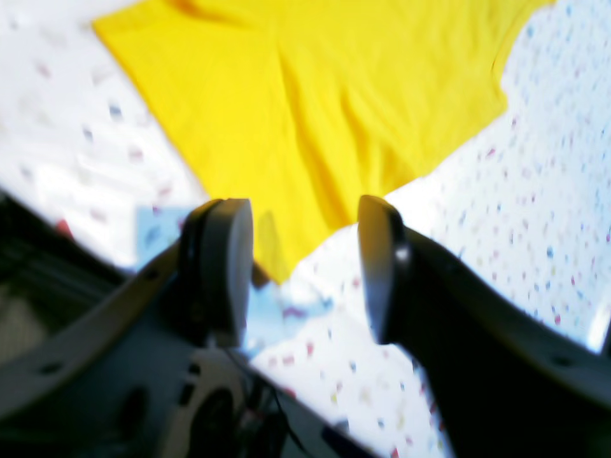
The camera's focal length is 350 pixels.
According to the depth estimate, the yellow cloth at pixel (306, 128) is 26 cm from the camera.
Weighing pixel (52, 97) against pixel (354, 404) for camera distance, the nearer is pixel (52, 97).
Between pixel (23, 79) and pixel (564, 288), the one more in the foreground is pixel (23, 79).
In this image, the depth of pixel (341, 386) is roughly 28 cm.
